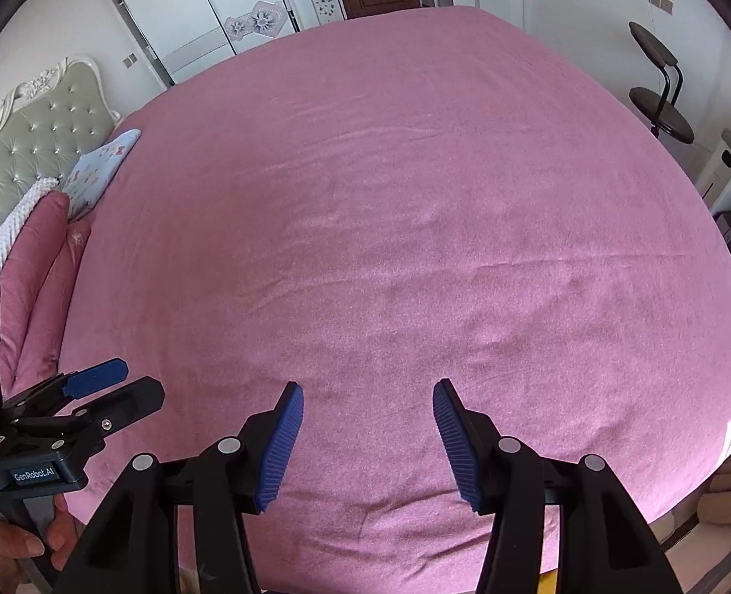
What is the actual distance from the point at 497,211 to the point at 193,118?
1.000 metres

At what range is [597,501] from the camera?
4.6cm

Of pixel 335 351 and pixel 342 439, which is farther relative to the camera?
pixel 335 351

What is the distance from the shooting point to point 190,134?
0.725 meters

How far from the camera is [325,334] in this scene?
0.357 metres

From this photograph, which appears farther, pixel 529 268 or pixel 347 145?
pixel 347 145

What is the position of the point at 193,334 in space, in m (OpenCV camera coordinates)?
(-0.258, 0.053, 0.405)

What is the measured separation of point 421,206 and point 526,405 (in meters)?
0.287

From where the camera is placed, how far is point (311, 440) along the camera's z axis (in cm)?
30.5

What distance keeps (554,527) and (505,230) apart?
0.360 m

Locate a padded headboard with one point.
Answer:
(30, 141)

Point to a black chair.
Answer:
(652, 104)

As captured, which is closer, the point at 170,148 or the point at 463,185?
the point at 463,185

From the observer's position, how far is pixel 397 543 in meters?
0.234

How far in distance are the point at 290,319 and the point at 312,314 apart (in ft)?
0.096

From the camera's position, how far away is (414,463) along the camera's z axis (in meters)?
0.273

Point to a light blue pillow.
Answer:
(100, 167)

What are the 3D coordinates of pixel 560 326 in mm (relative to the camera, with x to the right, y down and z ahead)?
(221, 31, 296)

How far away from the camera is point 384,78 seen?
1.989ft

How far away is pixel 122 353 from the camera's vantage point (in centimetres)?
43.2
